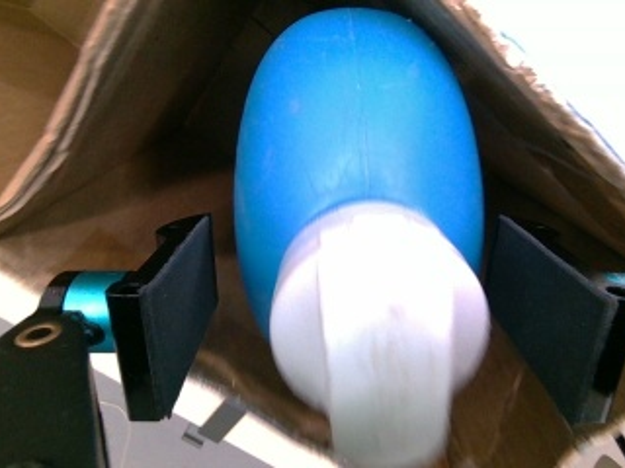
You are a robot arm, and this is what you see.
**Is a blue bottle in the frame? Reply YES or NO.**
YES

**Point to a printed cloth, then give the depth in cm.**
I can't answer that: there isn't a printed cloth in the photo.

